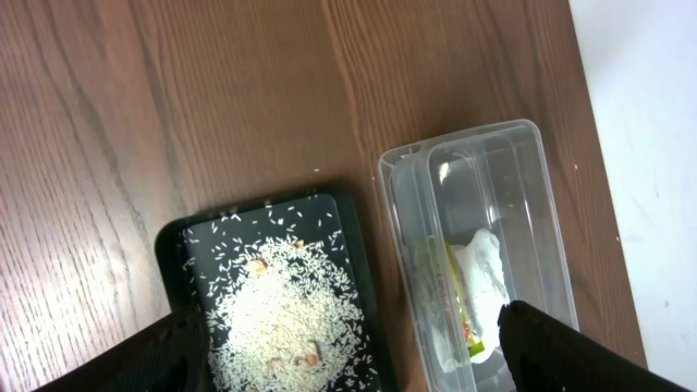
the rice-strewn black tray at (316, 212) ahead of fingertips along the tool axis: 0.27 meters
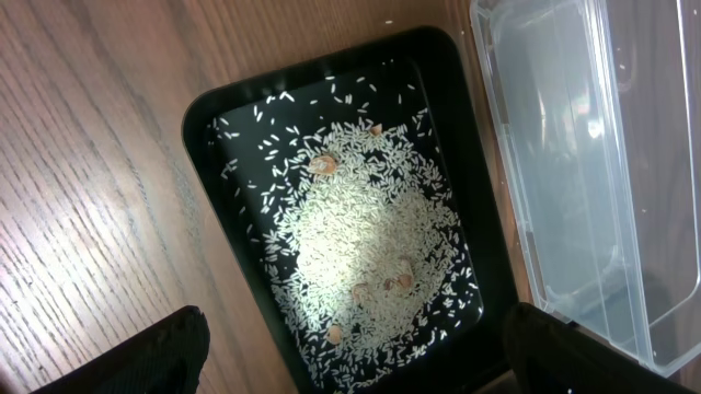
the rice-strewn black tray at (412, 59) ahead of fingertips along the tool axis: 0.22 meters
